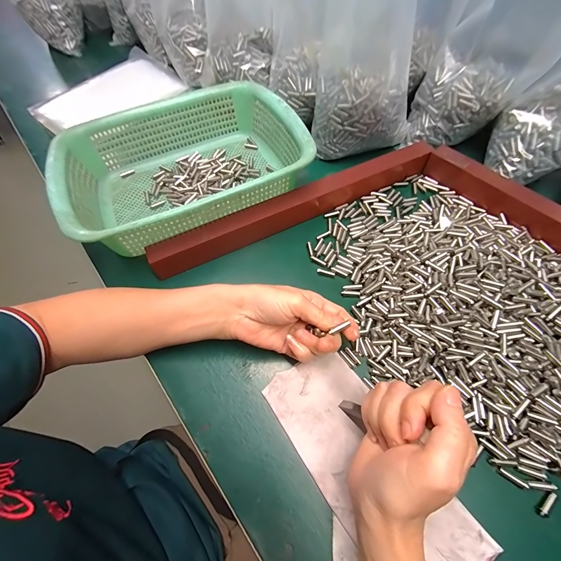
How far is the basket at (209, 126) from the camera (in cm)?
37.7
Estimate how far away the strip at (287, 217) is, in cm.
36.9
